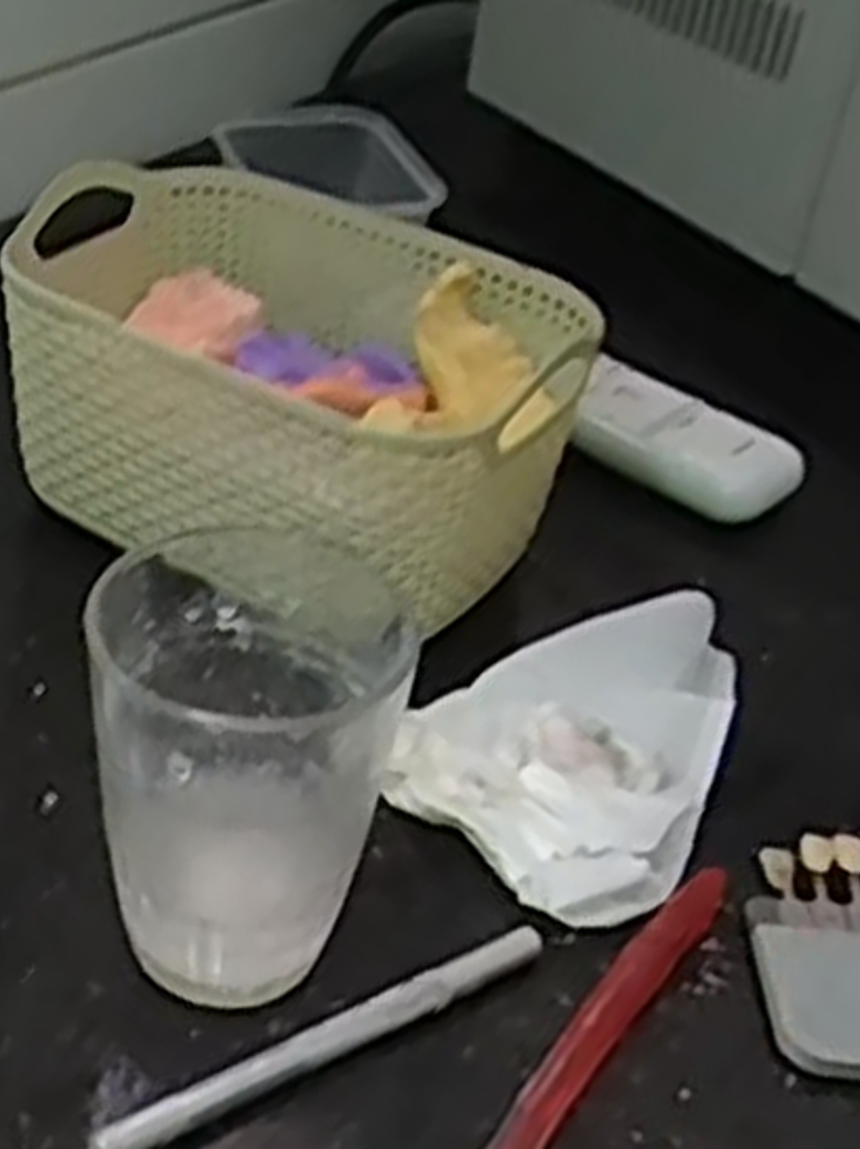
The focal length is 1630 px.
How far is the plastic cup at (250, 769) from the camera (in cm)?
36.5
